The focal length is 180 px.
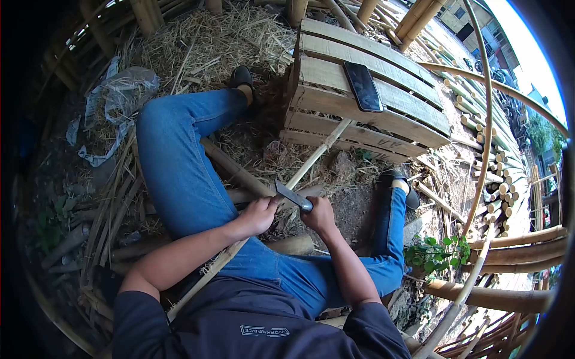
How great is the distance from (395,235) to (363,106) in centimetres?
45.7

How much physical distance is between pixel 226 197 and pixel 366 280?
39.9cm

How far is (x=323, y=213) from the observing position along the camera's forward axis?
46.6 centimetres

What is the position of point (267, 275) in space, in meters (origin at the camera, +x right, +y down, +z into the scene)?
(-0.059, 0.208, 0.387)

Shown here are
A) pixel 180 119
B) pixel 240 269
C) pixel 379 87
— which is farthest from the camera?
pixel 379 87

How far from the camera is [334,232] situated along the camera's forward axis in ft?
1.50

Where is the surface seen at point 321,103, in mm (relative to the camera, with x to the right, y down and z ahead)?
(74, -212, 438)

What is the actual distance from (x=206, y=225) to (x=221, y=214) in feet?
0.14

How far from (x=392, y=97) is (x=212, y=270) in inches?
25.28

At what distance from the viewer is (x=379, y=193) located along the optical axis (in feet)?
2.47

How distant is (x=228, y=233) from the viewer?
312 millimetres

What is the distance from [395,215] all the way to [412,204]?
0.26 meters

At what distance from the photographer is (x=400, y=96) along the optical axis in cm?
43.9

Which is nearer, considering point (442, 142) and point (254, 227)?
point (254, 227)

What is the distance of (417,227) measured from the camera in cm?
74.6

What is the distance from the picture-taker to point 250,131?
70.3cm

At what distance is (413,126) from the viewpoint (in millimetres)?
461

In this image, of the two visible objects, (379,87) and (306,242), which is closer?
(379,87)

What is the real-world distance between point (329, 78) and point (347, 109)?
3.96 inches

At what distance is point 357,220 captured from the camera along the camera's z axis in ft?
2.36

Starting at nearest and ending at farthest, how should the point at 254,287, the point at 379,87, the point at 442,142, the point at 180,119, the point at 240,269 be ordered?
the point at 180,119 → the point at 254,287 → the point at 240,269 → the point at 379,87 → the point at 442,142

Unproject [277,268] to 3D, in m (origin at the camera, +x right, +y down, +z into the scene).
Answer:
(-0.036, 0.205, 0.419)

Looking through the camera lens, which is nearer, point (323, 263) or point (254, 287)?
point (254, 287)
